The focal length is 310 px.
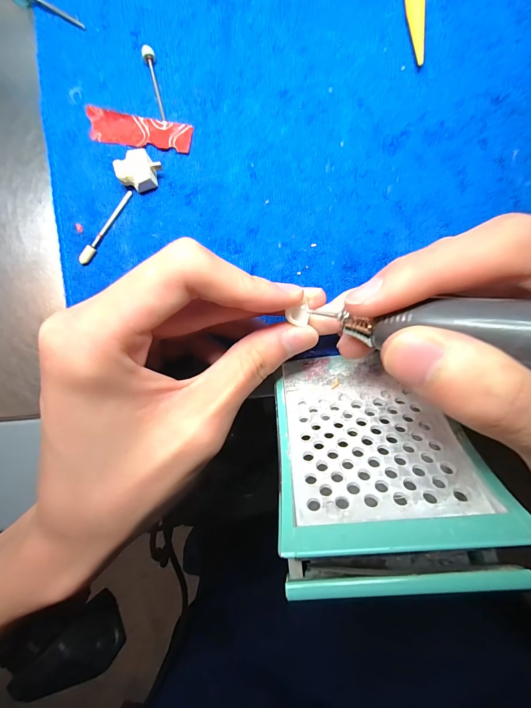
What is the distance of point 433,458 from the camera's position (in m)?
0.117

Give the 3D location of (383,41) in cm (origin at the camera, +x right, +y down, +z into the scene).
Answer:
(6.2, -16.4, 16.0)

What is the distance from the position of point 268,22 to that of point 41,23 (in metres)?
0.135

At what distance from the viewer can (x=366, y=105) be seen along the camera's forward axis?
6.30 inches

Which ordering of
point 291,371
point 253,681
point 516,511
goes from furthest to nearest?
1. point 253,681
2. point 291,371
3. point 516,511

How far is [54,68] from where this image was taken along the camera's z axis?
0.582 ft

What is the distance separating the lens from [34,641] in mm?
162

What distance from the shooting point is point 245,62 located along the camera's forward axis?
16.7 cm

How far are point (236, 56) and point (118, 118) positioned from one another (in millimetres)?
73

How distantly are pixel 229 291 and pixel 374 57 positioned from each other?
16.2 cm

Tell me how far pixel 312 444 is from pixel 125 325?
87 mm

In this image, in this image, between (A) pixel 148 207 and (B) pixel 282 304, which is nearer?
(B) pixel 282 304

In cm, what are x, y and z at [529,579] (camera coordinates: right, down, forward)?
(8.0, 6.8, 9.2)

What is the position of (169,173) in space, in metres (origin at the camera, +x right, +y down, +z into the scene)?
(-0.053, -0.100, 0.170)

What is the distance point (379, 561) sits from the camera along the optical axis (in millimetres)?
111

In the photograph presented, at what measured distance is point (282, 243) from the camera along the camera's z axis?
163mm

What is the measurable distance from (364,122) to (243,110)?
6.5 centimetres

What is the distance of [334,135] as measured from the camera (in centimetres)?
16.1

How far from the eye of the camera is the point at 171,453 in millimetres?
108

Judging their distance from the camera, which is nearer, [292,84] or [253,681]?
[292,84]

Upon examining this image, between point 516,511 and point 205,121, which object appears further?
point 205,121

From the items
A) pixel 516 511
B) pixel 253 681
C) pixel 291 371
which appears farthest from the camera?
pixel 253 681

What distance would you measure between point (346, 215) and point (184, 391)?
0.121 metres
